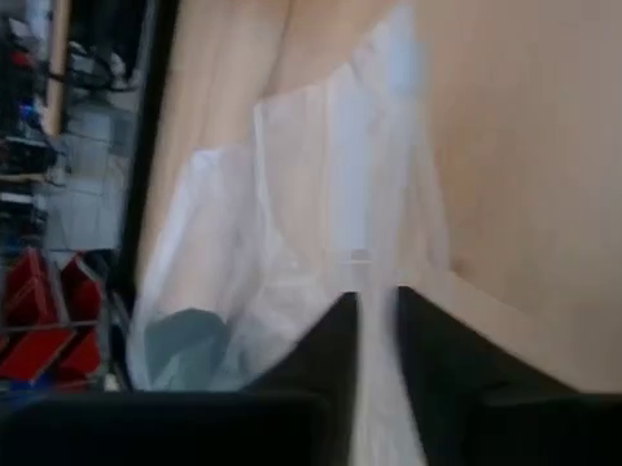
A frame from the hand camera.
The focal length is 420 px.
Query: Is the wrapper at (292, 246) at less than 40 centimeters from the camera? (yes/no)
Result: Yes
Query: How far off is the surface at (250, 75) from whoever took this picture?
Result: 25.6 centimeters
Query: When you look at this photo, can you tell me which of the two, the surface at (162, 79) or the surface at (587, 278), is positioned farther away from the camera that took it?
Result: The surface at (162, 79)
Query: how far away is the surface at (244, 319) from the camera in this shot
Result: 24.8 centimeters
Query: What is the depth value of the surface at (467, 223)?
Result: 13.8 centimeters
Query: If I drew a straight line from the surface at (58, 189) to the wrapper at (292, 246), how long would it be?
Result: 370.2 centimeters
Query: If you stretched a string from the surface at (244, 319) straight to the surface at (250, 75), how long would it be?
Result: 14.6 centimeters
